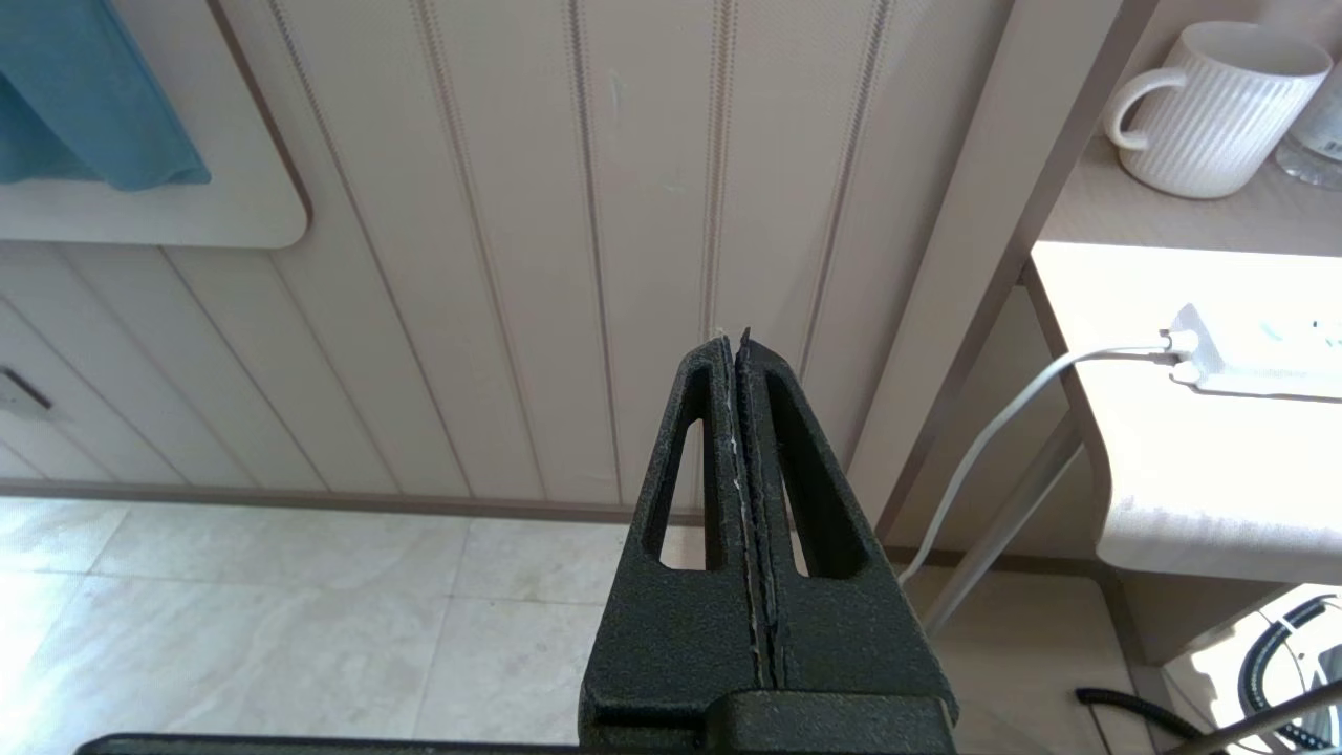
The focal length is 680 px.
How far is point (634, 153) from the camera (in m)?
0.68
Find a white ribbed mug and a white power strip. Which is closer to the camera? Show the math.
White ribbed mug: pixel (1232, 87), depth ~ 44.8 cm
White power strip: pixel (1260, 349), depth ~ 37.2 cm
Compare the depths: 37.2 < 44.8
Answer: white power strip
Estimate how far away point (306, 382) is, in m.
1.03
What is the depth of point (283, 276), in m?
0.86
